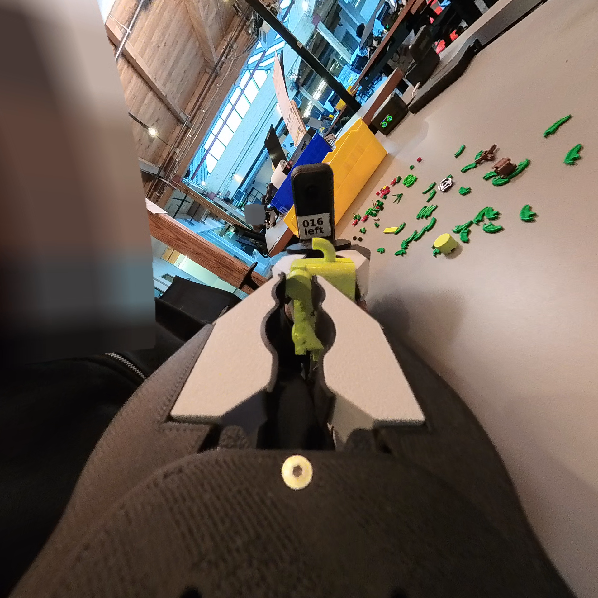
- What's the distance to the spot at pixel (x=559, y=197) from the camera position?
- 181 millimeters
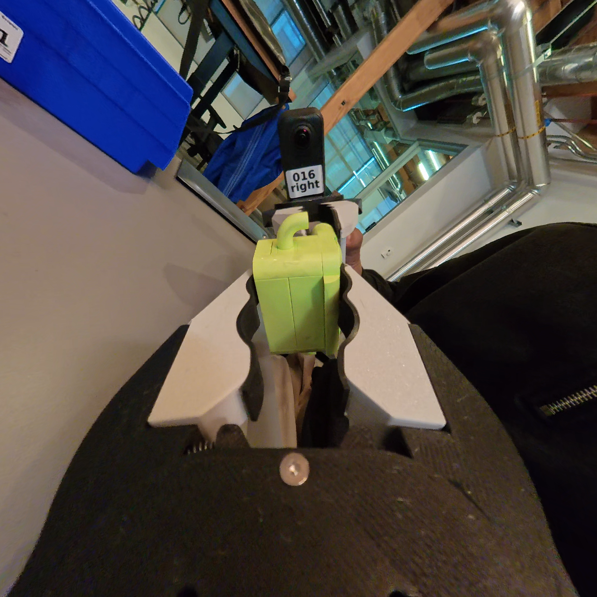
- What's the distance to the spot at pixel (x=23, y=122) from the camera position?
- 207 millimeters
